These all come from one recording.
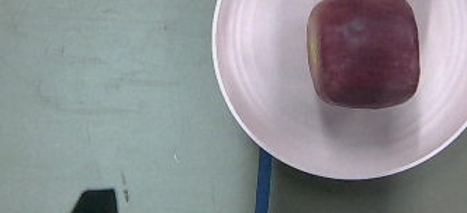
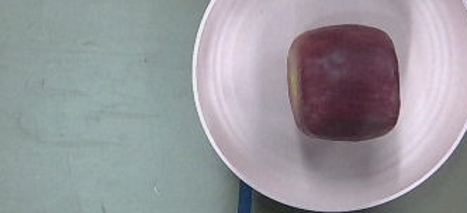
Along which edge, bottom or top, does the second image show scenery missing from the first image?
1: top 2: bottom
1: top
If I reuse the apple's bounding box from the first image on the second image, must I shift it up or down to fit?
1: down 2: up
1: down
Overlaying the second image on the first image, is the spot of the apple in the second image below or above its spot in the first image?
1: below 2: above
1: below
